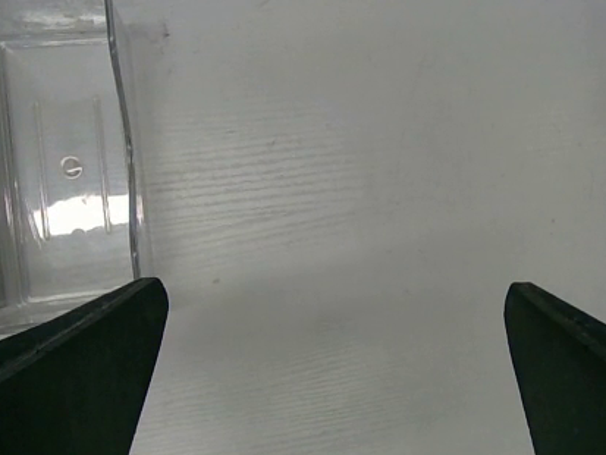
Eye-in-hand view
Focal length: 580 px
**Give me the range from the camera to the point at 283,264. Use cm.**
Estimated at 33.7 cm.

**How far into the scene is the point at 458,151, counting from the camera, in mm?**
Its depth is about 348 mm.

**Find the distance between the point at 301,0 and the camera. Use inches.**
13.5 in.

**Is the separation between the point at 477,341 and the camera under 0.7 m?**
Yes.

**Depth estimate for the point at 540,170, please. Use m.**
Depth: 0.352 m.

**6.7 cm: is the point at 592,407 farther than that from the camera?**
Yes.

